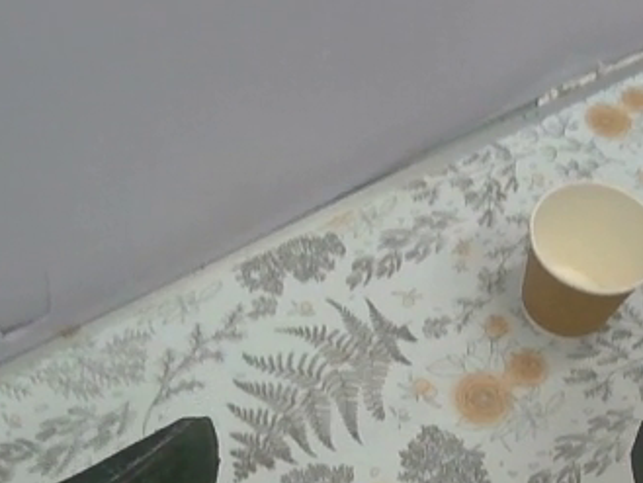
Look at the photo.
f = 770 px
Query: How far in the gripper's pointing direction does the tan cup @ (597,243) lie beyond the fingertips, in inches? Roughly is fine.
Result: 13
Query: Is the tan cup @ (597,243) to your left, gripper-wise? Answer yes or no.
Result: no
